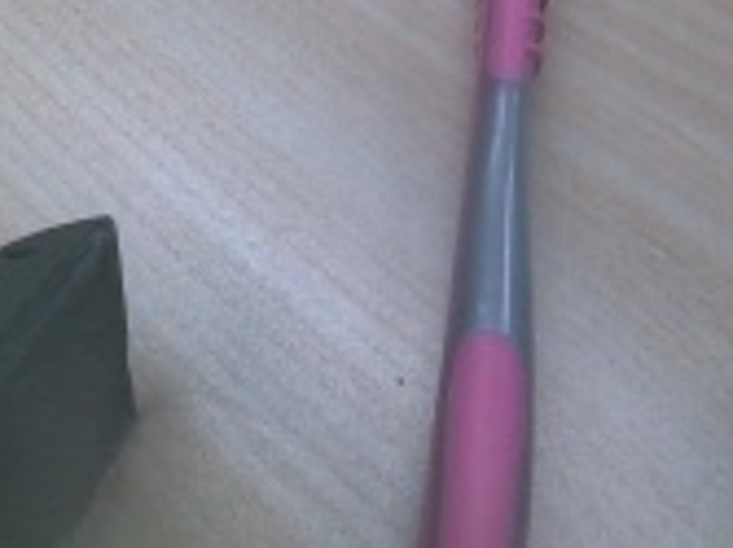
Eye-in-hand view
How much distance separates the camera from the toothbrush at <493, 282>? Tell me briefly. 105 mm or so.
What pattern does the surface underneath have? Streaky wood grain
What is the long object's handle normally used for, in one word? Gripping
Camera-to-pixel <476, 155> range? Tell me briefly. That's 113 mm.
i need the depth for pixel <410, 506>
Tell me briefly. 100 mm.
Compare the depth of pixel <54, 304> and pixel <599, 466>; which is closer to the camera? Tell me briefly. It looks like pixel <54, 304> is nearer.
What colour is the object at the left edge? It is a dark greenish grey.
